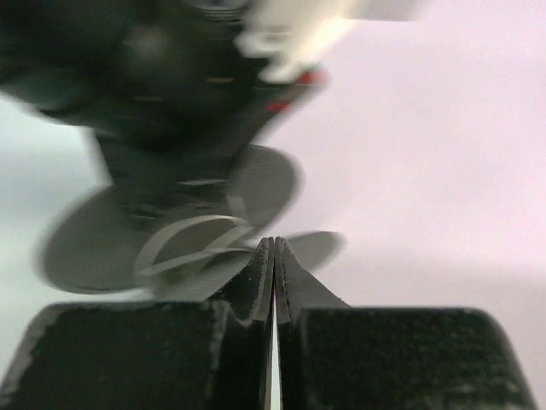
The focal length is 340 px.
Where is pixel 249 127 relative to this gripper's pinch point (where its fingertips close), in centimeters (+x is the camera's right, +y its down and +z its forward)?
(-0.9, -4.7, -2.2)

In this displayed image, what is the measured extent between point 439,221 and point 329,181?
0.565ft

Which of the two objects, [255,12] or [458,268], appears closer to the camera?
[255,12]

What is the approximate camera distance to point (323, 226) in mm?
557

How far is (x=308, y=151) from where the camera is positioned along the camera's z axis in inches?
21.58

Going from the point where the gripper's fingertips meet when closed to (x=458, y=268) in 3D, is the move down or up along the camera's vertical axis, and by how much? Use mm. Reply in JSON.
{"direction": "down", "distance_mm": 68}

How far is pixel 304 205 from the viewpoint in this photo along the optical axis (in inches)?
22.40

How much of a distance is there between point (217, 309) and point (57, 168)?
0.59 m

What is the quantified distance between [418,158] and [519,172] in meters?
0.12

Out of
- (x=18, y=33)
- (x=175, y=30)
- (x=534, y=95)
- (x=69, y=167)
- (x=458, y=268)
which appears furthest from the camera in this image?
(x=69, y=167)

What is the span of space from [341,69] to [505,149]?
24.6cm

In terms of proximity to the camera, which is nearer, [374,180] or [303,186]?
[374,180]

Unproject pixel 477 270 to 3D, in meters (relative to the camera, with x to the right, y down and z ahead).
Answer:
(0.271, 0.085, 0.448)

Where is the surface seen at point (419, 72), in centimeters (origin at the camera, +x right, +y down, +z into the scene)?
(19.1, -18.1, 44.3)

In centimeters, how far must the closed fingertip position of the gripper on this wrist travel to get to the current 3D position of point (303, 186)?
42.0

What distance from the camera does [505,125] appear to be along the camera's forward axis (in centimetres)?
40.3

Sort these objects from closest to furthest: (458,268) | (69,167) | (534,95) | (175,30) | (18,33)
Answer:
(18,33) < (175,30) < (534,95) < (458,268) < (69,167)

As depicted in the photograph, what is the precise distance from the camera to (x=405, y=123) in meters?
0.46

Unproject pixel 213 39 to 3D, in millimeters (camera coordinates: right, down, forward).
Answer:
(-21, -55, 109)

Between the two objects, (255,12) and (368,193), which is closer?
(255,12)

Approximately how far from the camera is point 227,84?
0.374 ft

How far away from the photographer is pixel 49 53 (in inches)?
3.50

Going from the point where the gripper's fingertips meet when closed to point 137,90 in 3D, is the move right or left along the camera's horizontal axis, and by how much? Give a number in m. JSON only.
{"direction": "left", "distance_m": 0.043}

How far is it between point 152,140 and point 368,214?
0.43 m

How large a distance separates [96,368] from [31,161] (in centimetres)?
58.2

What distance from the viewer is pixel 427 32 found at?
1.412 feet

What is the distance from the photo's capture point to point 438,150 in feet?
1.47
